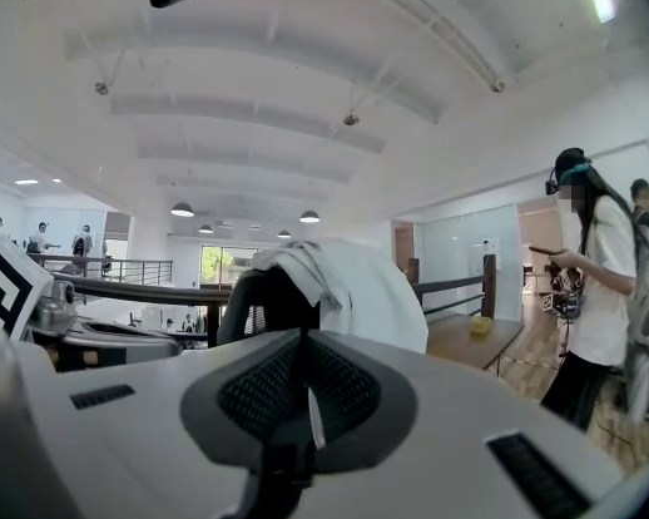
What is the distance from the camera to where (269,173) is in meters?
4.347

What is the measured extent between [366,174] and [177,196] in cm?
550.3

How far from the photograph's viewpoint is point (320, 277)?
153mm

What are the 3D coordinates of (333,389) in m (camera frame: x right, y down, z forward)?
(0.006, 0.067, 0.089)

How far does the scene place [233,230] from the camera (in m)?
6.079

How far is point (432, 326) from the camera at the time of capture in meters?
1.330

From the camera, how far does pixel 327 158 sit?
13.219 feet

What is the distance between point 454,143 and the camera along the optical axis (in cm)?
238.9

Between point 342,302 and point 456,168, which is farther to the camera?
point 456,168

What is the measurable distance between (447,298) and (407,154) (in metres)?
3.330

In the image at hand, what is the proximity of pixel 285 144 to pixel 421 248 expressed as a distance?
4295 mm

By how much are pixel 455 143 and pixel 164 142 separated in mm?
5589

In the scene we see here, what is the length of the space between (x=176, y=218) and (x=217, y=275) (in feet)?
8.186

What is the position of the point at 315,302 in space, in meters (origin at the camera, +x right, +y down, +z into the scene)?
(-0.007, 0.035, 0.153)

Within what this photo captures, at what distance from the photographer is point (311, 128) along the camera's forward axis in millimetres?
3094

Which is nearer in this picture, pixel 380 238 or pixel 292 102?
pixel 292 102

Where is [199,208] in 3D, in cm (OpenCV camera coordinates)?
(-408.2, -162.4, 524.3)

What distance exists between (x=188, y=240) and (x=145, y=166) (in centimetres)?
285.8

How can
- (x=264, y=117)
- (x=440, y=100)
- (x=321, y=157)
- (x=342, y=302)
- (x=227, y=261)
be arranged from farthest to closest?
(x=227, y=261)
(x=321, y=157)
(x=264, y=117)
(x=440, y=100)
(x=342, y=302)

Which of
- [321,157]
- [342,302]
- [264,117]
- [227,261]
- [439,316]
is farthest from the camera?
[227,261]

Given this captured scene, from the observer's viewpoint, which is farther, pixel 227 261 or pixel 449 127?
pixel 227 261

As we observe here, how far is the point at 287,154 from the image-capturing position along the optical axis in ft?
12.508

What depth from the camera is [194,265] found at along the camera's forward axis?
5.485 meters
